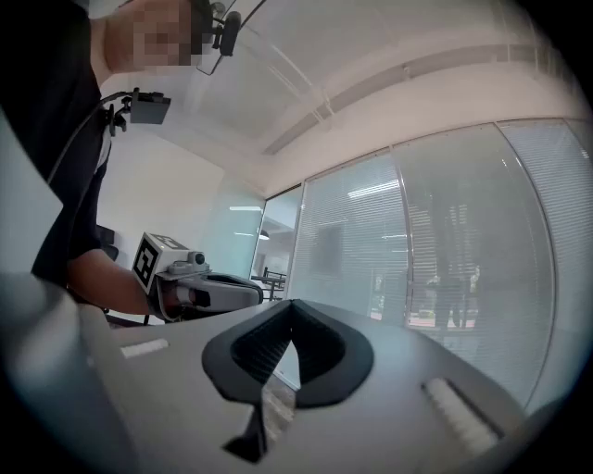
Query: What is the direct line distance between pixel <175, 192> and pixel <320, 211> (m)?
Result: 1.59 metres
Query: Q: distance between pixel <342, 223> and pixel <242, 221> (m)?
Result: 1.36 metres
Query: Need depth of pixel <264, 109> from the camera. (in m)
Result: 1.63 metres
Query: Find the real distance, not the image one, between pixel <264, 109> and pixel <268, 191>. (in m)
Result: 1.26 metres
